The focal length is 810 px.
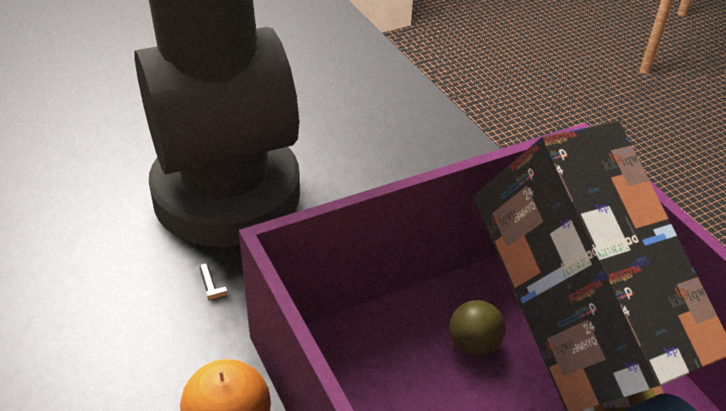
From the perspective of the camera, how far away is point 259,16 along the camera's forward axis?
1.006 meters

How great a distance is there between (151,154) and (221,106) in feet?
0.646

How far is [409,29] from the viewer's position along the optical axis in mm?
2380

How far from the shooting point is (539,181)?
51.8cm

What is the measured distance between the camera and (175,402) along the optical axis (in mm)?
599

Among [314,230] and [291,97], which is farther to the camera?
[291,97]

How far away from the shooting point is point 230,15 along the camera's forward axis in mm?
614

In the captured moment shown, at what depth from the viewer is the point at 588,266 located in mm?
494

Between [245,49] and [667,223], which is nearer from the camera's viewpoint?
[667,223]

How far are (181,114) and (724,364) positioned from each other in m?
0.444

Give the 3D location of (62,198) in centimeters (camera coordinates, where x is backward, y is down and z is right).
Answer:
(-75.6, -0.7, -27.9)

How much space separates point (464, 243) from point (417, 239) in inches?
2.12

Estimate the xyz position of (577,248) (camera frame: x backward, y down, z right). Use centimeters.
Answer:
(-50.0, 2.7, 13.2)

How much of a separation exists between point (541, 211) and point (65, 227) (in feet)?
1.423

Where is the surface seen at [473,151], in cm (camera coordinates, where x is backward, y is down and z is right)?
(-82.4, -5.4, 11.3)

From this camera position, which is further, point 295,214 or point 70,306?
point 70,306

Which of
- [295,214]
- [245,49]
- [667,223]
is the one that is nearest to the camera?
[667,223]

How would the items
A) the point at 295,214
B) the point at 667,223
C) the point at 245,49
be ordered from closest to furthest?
the point at 667,223, the point at 295,214, the point at 245,49

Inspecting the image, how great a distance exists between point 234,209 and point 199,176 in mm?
40

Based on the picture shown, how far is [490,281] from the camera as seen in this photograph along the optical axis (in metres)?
0.692

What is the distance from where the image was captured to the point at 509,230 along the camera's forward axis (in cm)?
55.6

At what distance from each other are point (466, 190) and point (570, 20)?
1.970 m

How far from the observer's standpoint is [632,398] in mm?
564
